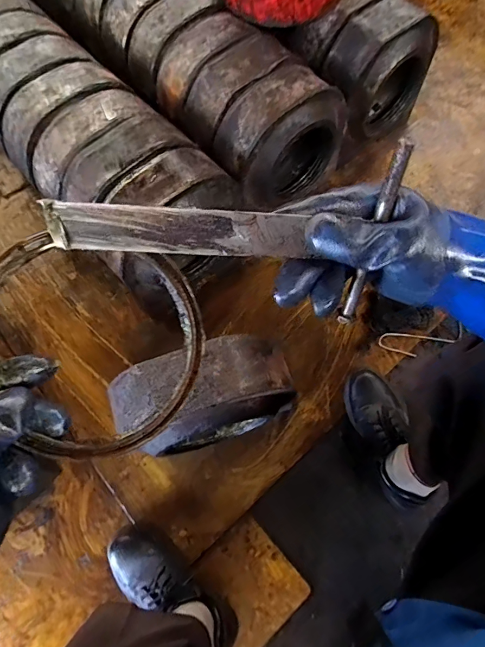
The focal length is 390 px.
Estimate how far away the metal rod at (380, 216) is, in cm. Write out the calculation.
Edge pixels: (408, 138), (345, 323)
Actual span: about 14.7 cm
Apparent span = sqrt((408 - 345)^2 + (323 - 138)^2) = 195 px
Depth = focal length * actual span / apparent span = 390 * 14.7 / 195 = 29.4 cm
